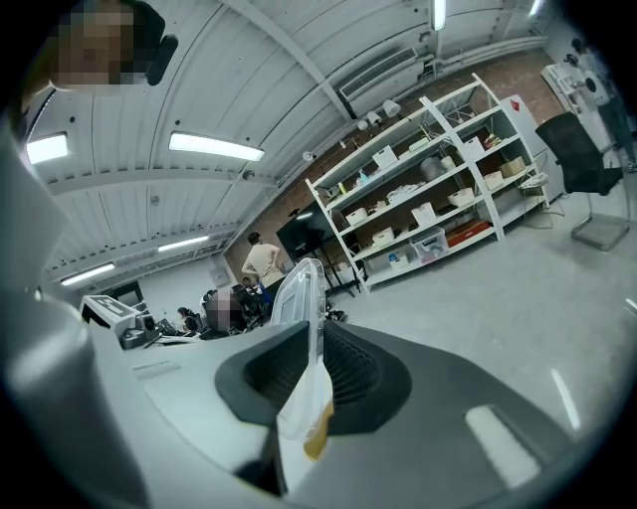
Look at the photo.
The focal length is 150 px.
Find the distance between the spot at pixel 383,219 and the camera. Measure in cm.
239.7 centimeters
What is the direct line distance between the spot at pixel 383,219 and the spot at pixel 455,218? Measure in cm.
117.7 centimeters
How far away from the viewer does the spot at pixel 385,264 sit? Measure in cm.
248.1 centimeters
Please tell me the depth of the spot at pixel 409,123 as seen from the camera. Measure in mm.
1472 millimeters
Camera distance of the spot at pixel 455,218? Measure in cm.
184.5 centimeters
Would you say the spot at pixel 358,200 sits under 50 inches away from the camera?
no
